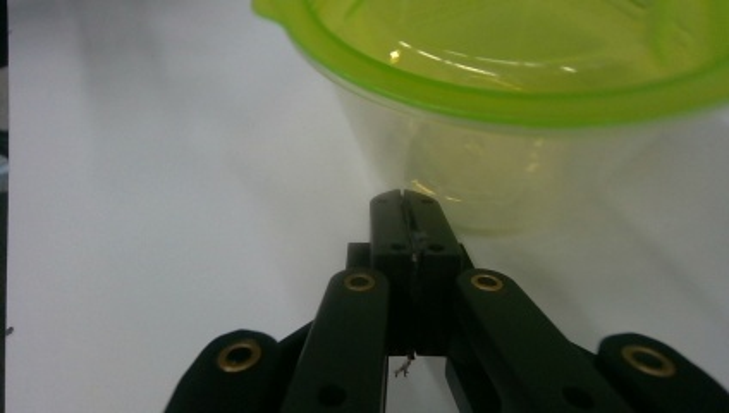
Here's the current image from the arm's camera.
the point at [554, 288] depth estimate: 0.11 metres
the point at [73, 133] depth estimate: 0.17 metres
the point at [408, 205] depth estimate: 0.10 metres
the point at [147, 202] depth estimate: 0.14 metres
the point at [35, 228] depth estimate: 0.14 metres
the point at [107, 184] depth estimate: 0.15 metres
